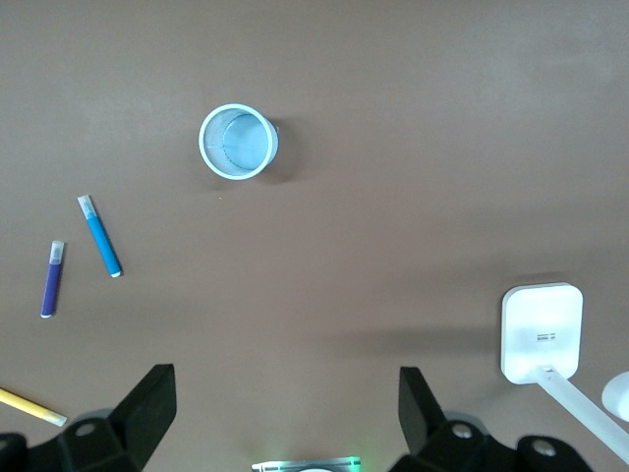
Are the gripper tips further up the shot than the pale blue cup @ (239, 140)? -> No.
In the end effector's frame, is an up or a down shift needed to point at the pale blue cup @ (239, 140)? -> It's up in the gripper's frame.
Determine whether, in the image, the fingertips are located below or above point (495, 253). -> In the image, the fingertips are below point (495, 253).
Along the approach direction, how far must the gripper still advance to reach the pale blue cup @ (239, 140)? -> About 408 millimetres along the axis.
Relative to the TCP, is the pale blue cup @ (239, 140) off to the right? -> no
